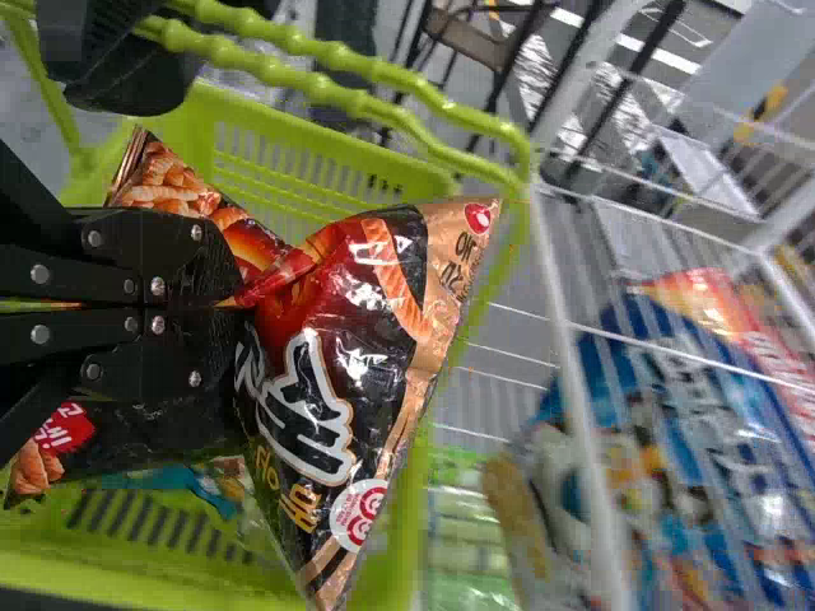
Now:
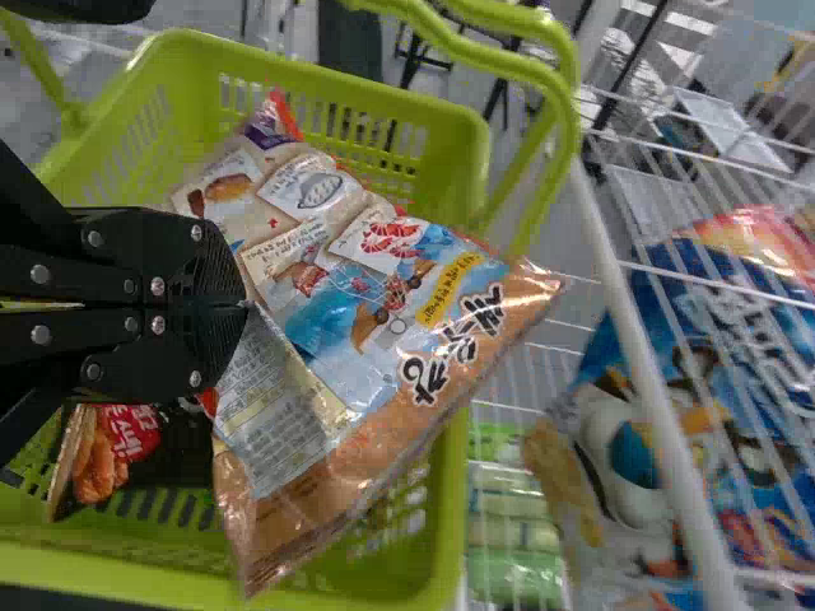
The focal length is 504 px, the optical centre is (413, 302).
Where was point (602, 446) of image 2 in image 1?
[553, 485]
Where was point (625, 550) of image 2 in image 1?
[568, 582]
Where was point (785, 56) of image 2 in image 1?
[758, 105]
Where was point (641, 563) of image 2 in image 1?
[581, 595]
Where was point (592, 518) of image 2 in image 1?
[541, 551]
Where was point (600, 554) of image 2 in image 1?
[546, 585]
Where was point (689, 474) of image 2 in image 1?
[606, 528]
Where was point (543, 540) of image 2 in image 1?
[499, 564]
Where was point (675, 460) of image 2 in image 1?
[595, 515]
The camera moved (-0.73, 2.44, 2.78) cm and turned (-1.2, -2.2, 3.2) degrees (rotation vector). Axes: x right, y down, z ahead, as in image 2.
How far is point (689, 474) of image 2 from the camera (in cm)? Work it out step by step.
In image 1: (606, 528)
Lens distortion: small
Without the rotation = (606, 528) rotated by (1.2, 2.2, -3.2) degrees = (639, 507)
Disparity in x = 639 - 689 = -50 px
Pixels from centre = 639 - 413 = 226 px
Depth = (focal length * move right - pixels from centre * move ahead) / disparity = (504 * (-0.73) - 226 * 2.78) / (-50) = (-367.92 - 628.28) / (-50) = -996.2 / (-50) = 19.9 cm
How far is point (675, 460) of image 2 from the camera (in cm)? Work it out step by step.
In image 1: (595, 515)
Lens distortion: small
Without the rotation = (595, 515) rotated by (1.2, 2.2, -3.2) degrees = (627, 495)
Disparity in x = 627 - 675 = -48 px
Pixels from centre = 627 - 413 = 214 px
Depth = (focal length * move right - pixels from centre * move ahead) / disparity = (504 * (-0.73) - 214 * 2.78) / (-48) = (-367.92 - 594.92) / (-48) = -962.84 / (-48) = 20.1 cm
